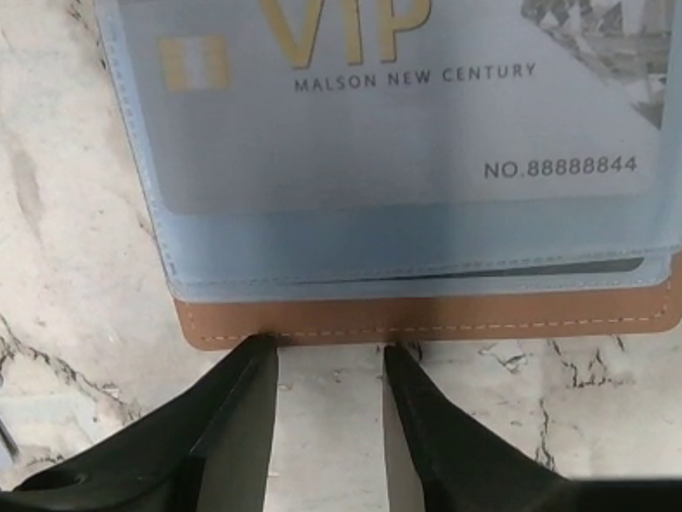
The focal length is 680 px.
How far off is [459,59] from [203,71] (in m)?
0.042

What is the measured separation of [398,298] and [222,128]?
0.154 ft

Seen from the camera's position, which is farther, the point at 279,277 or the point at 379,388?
the point at 379,388

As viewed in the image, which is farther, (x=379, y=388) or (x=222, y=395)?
(x=379, y=388)

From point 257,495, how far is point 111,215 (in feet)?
0.215

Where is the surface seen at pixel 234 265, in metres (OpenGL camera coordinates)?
(-0.020, -0.002, -0.130)

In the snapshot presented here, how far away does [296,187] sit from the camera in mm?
120

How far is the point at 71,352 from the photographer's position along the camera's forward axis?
0.162 metres

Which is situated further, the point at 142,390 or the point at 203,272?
the point at 142,390

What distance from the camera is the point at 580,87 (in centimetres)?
10.6

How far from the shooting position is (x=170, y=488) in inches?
2.84

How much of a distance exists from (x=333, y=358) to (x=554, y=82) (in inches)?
3.06

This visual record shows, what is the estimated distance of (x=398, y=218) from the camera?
120mm

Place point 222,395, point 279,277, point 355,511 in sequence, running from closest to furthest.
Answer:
point 222,395
point 279,277
point 355,511

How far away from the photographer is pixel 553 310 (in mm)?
132

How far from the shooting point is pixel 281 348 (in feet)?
0.505

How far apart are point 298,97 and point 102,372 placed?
91mm

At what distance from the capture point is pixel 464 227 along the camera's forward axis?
4.70 inches

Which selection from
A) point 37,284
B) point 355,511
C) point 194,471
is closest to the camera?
point 194,471

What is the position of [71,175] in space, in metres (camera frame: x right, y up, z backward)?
(-0.055, 0.017, -0.141)

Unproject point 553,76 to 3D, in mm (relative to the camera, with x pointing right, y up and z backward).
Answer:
(33, 28, -106)

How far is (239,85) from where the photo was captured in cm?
11.3

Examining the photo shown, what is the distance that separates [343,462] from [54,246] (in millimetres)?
85
